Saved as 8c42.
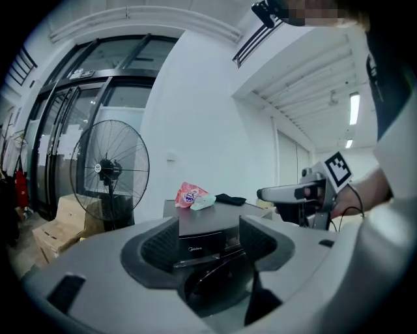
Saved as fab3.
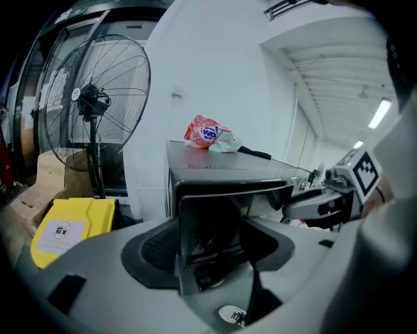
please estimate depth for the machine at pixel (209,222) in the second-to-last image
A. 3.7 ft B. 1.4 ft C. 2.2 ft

B

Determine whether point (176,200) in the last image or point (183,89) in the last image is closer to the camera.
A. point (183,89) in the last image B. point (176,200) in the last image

B

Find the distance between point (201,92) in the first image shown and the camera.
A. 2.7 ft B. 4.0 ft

B

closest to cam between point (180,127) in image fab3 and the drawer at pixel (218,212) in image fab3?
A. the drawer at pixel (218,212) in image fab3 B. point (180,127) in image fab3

A

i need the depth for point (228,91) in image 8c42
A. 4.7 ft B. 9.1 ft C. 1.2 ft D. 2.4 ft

A

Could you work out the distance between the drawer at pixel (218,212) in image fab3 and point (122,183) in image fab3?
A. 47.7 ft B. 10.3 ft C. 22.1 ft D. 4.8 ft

D

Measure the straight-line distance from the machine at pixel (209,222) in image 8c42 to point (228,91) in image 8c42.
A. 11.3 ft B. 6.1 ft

B

